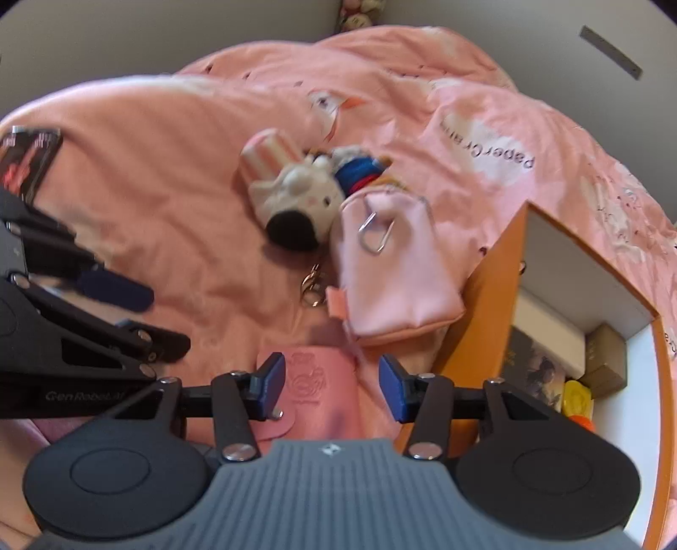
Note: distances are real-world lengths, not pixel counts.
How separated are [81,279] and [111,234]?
65 mm

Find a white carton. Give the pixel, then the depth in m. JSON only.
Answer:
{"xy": [550, 326], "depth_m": 0.272}

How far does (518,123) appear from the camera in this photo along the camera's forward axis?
434 mm

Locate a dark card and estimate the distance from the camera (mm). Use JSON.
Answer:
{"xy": [538, 368], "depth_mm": 243}

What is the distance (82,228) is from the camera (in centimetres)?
15.9

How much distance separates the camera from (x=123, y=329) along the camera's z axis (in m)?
0.111

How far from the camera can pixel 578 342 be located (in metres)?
0.265

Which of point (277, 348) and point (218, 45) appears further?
point (218, 45)

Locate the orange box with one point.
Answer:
(482,313)

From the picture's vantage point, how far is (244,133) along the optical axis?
0.274m

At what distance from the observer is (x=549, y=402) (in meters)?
0.226

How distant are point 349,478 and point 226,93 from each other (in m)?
0.346

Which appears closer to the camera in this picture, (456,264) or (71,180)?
(71,180)

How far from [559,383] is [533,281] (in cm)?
10.8

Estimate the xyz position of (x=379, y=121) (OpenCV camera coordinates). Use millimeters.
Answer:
(66, -229, 404)

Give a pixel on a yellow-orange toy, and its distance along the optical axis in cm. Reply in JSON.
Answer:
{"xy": [578, 402], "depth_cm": 23.2}

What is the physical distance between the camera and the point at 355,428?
0.678ft

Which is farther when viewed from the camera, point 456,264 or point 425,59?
point 425,59

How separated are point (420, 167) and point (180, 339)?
0.346 m

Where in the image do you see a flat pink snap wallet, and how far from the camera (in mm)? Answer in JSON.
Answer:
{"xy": [315, 379], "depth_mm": 220}

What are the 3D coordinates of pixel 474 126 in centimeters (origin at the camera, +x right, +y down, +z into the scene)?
(23.8, -26.6, 45.0)

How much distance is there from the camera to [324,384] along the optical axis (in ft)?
0.722
